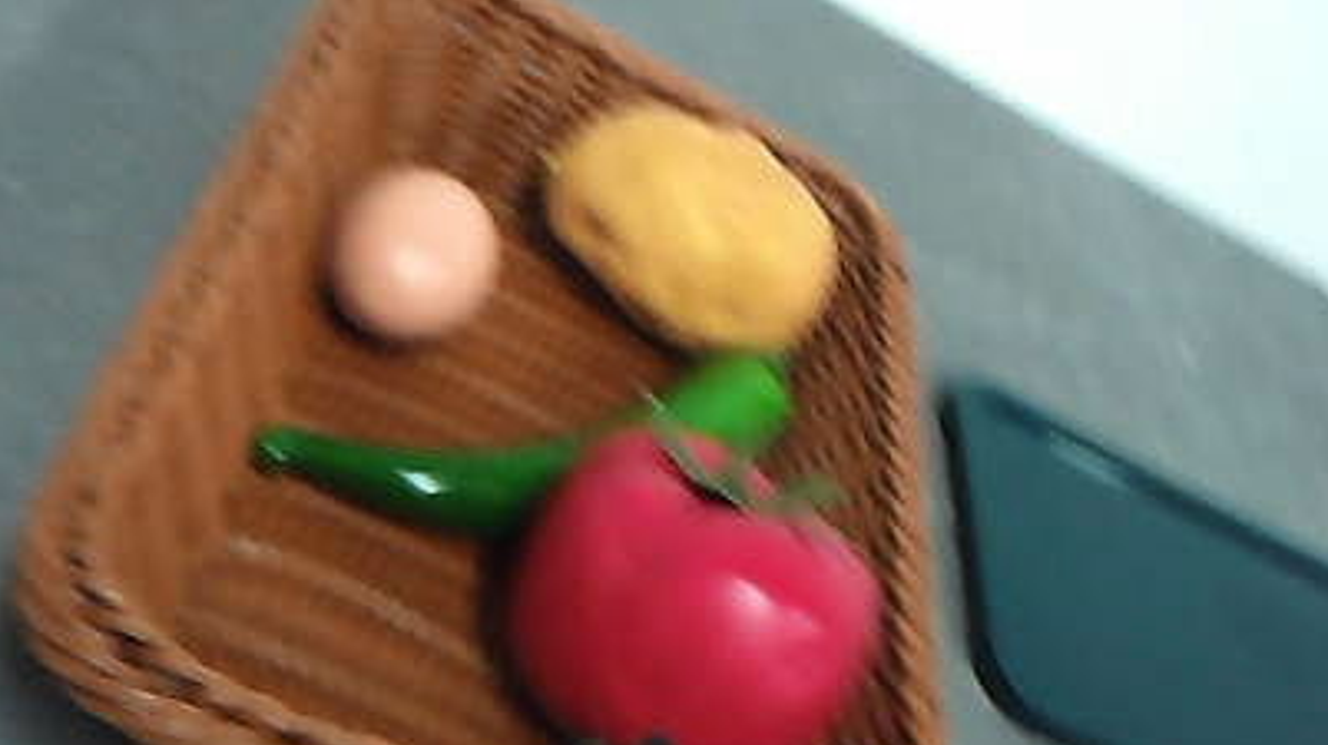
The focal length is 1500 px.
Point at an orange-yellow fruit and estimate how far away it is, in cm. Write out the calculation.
Location: (687, 226)
Opposite edges: (589, 120), (804, 336)
Size in the image = sqrt((804 - 589)^2 + (336 - 120)^2) = 305 px
True size ≈ 9.0 cm
Depth = focal length * true size / size in the image = 1500 * 9.0 / 305 = 44.3 cm
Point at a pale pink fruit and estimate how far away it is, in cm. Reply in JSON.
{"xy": [415, 246], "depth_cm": 37.7}
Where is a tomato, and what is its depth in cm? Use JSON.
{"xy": [687, 614], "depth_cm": 30.2}
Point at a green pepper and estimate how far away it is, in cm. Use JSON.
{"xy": [505, 458], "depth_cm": 36.8}
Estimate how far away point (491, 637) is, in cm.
36.0
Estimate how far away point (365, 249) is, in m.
0.375
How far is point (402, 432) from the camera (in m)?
0.388
